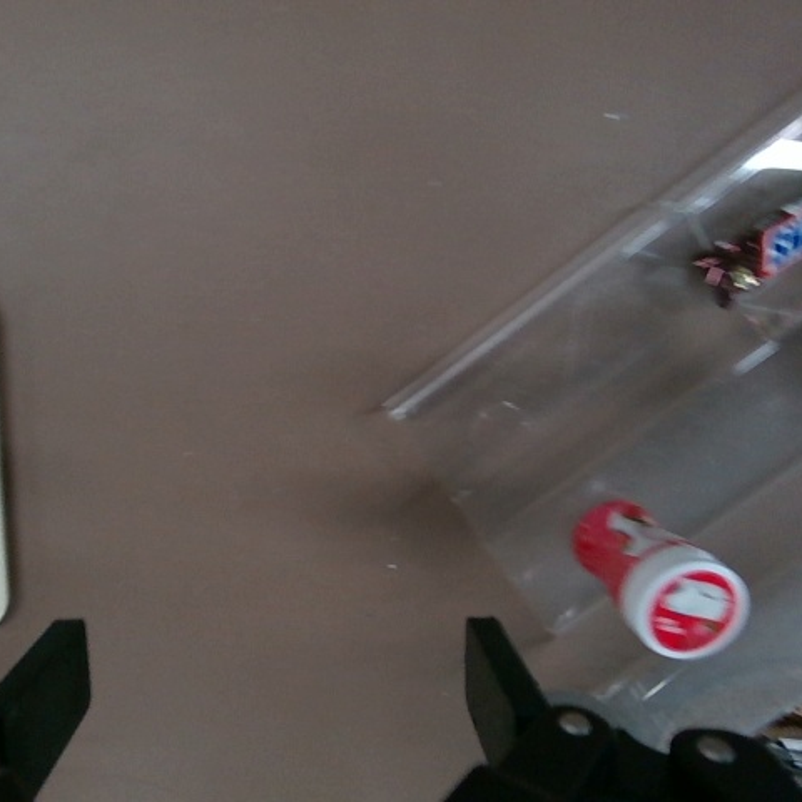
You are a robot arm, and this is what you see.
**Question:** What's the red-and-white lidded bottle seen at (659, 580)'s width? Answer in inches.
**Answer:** 2.0 inches.

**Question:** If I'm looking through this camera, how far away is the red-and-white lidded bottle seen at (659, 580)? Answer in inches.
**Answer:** 12.1 inches.

